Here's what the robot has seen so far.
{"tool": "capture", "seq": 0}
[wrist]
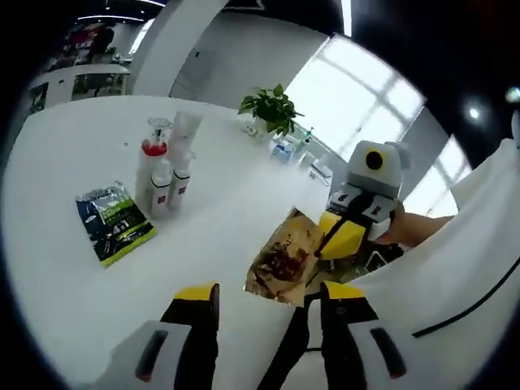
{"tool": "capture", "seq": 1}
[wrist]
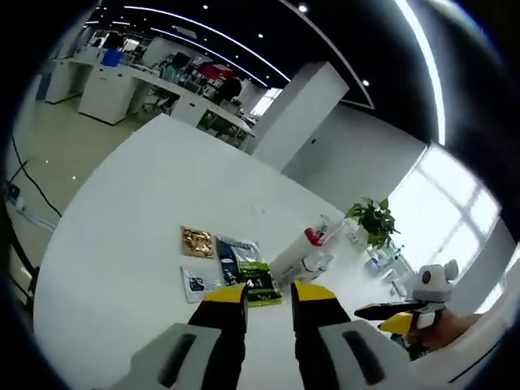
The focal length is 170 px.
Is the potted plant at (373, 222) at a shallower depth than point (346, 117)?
Yes
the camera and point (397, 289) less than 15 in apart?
No
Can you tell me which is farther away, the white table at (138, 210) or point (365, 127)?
Point (365, 127) is the more distant one.
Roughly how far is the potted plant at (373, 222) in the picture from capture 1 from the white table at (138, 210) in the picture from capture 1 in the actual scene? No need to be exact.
They're about 45 in apart.
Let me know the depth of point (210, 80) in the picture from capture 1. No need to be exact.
About 124 in.
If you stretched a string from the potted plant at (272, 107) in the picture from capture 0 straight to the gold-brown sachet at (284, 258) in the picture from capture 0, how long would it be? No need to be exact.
Best guess: 39 in.
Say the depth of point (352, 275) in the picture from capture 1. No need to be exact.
Looks like 25 in.
